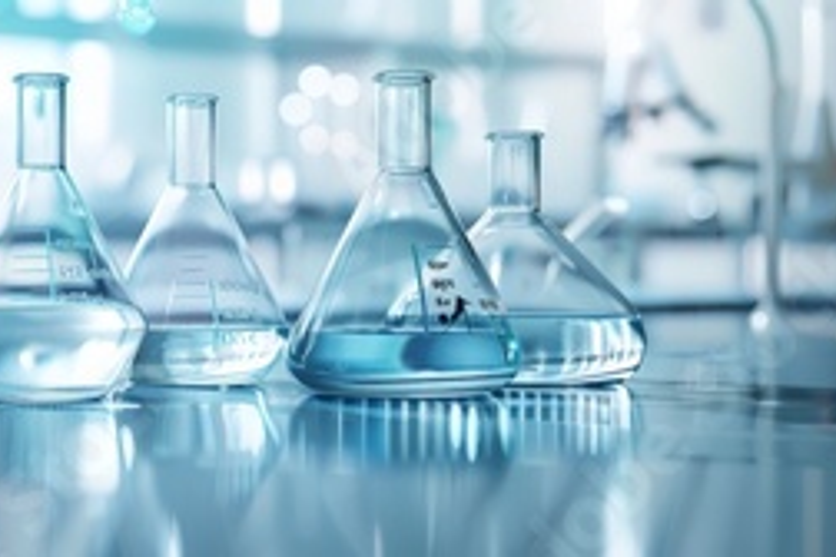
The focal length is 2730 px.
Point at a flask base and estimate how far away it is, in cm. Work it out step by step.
Position in the image: (409, 382)
Endpoints: (296, 379), (512, 376)
Span in the image = √((512 − 296)² + (379 − 376)²) = 216 px
True span ≈ 11.7 cm
Distance from the camera = focal length × true span / span in the image = 2730 × 11.7 / 216 = 147.9 cm
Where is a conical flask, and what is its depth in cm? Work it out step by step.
Position in the image: (41, 280)
Endpoints: (41, 74), (41, 402)
Span in the image = 402 − 74 = 328 px
True span ≈ 17.7 cm
Distance from the camera = focal length × true span / span in the image = 2730 × 17.7 / 328 = 147.3 cm
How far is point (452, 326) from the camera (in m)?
1.475
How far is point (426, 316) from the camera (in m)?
1.474
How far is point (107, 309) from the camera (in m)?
1.456
